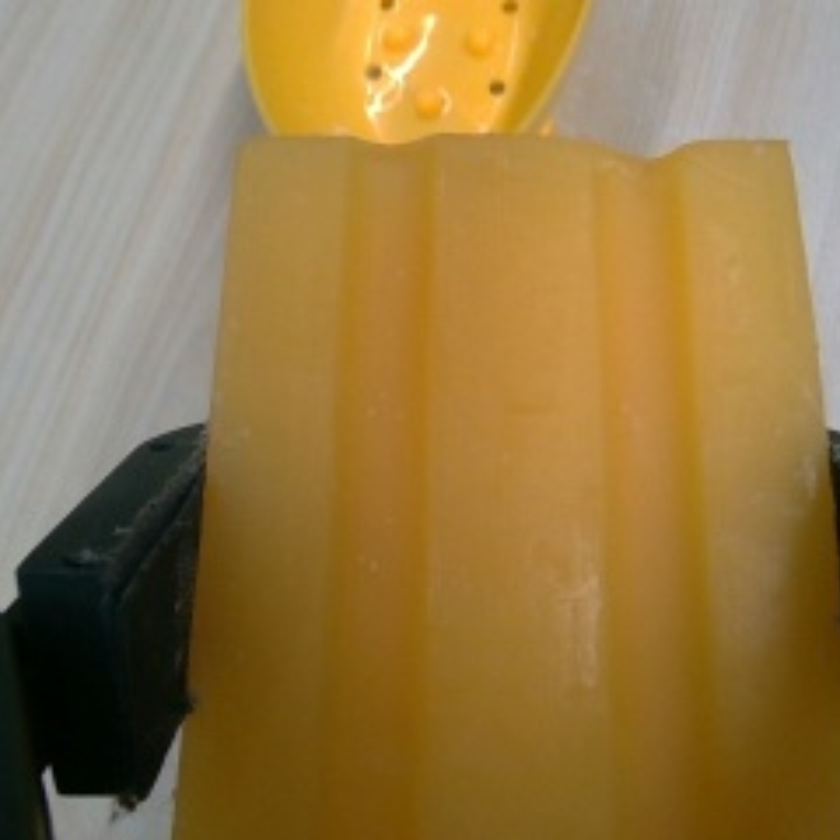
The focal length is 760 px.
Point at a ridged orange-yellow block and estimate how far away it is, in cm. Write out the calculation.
Position in the image: (519, 652)
Opposite edges: (208, 488), (827, 488)
Span in the image = 827 - 208 = 619 px
Real span ≈ 6.5 cm
Depth = focal length × real span / span in the image = 760 × 6.5 / 619 = 8.0 cm
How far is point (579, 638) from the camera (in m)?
0.075
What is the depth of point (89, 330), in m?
0.212
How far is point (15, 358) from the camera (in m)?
0.212
